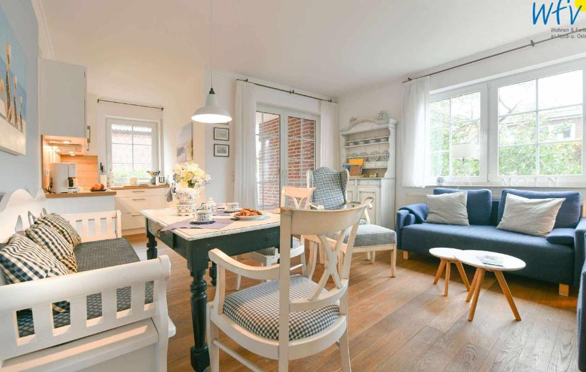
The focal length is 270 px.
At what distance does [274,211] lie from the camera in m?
2.21

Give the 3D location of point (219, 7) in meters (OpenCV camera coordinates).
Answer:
(-0.71, -1.72, 2.59)

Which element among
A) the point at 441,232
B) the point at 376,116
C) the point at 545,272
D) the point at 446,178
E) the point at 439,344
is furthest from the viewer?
the point at 376,116

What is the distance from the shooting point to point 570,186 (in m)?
3.08

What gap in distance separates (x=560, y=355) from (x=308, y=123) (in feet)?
15.1

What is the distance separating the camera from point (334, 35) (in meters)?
3.17

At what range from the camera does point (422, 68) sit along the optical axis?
4.16 meters

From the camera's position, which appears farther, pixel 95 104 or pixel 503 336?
pixel 95 104

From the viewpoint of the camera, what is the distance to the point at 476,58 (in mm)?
3710

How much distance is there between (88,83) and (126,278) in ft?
16.7

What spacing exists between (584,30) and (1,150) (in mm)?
5137

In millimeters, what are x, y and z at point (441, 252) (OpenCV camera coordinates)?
(1296, 581, 2381)

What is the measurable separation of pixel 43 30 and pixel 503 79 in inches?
217

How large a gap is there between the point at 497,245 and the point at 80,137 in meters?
4.57

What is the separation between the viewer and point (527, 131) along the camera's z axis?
3447mm

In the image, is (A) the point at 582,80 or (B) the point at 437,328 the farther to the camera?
(A) the point at 582,80

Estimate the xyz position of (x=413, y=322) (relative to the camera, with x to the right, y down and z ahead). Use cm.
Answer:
(86, 97, 192)

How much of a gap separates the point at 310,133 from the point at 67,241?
441cm

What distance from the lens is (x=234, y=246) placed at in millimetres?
1484

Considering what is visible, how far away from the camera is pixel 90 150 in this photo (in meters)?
4.94

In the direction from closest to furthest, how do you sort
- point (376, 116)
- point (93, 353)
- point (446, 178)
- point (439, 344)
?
1. point (93, 353)
2. point (439, 344)
3. point (446, 178)
4. point (376, 116)

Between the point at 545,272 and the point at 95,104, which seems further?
the point at 95,104

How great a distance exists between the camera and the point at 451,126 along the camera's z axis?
4101 millimetres
